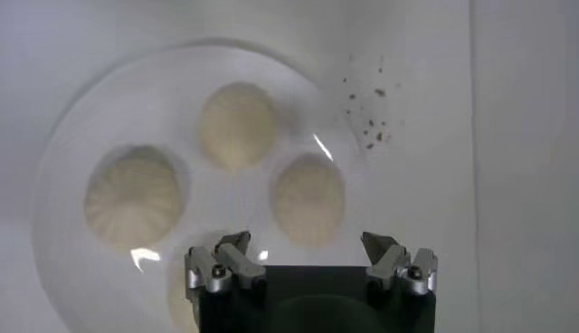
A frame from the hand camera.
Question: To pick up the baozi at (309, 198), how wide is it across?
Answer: around 8 centimeters

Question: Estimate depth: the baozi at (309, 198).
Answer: around 34 centimeters

